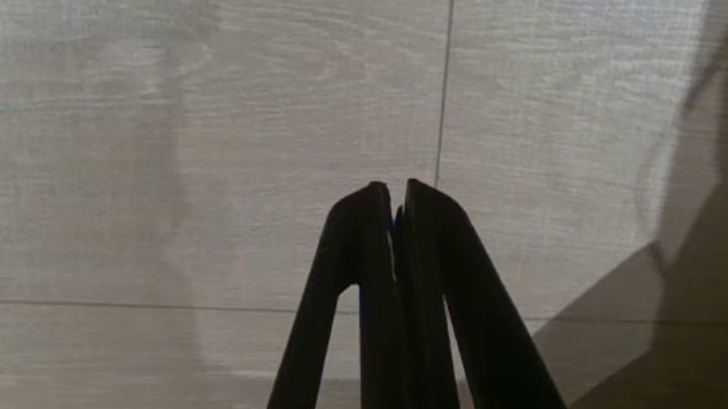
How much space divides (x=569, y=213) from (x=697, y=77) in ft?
0.296

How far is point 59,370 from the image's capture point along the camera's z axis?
1.600 feet

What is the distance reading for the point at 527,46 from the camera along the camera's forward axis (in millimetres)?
429

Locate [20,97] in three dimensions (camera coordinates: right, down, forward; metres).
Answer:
(-0.172, -0.054, 0.431)

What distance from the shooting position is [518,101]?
0.438 meters

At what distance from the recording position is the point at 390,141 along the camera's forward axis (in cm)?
44.4

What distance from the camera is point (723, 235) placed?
0.467 meters

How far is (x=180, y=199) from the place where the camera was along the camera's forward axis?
452 millimetres

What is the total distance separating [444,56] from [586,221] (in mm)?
116

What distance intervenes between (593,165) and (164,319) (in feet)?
0.796

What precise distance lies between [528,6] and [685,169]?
11.8 centimetres

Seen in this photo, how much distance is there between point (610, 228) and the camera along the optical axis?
46.4 centimetres

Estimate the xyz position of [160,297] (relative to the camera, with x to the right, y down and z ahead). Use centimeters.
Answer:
(-11.2, 5.1, 47.2)

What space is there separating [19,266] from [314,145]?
174 millimetres

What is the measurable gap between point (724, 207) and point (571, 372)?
0.121 m

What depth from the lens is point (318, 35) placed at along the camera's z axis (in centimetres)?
42.4

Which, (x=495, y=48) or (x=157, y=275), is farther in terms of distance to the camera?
(x=157, y=275)

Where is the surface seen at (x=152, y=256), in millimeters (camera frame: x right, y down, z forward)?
(-114, 28, 463)

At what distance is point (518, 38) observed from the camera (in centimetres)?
42.7
